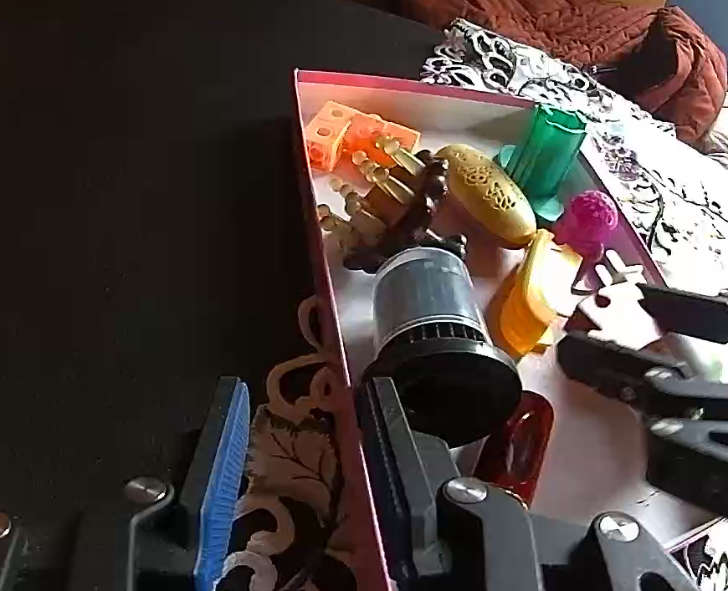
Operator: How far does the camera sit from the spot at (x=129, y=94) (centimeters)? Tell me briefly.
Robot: The camera is 29.1 cm from the spot at (x=129, y=94).
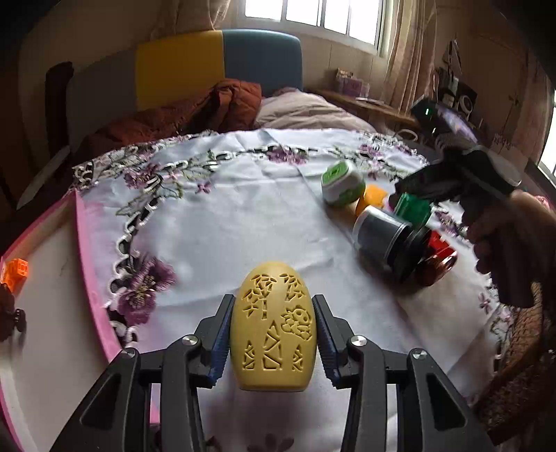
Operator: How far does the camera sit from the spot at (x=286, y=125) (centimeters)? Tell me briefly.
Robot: The camera is 53.5 cm from the spot at (x=286, y=125).
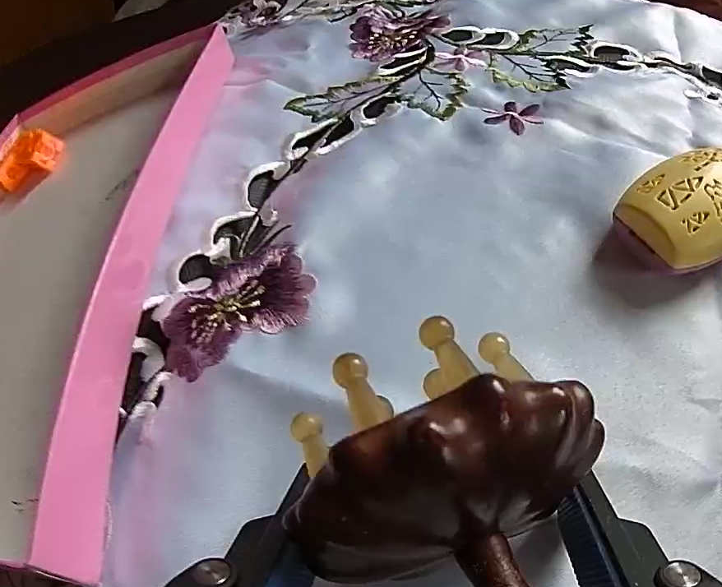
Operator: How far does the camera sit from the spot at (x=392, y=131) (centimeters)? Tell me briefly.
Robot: The camera is 21.4 cm from the spot at (x=392, y=131).
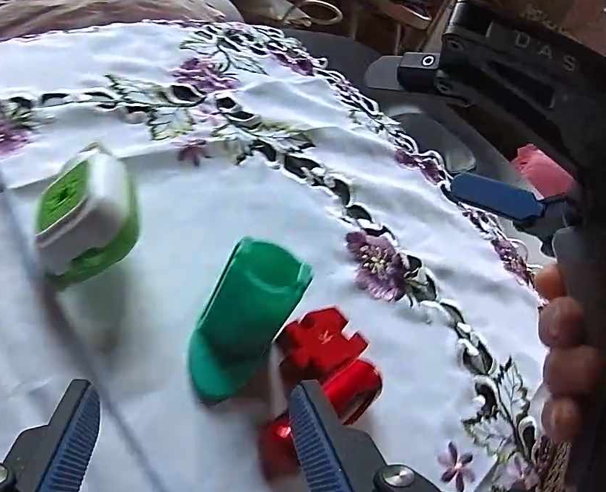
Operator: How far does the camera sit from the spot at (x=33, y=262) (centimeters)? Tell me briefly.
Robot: The camera is 18.8 cm from the spot at (x=33, y=262).
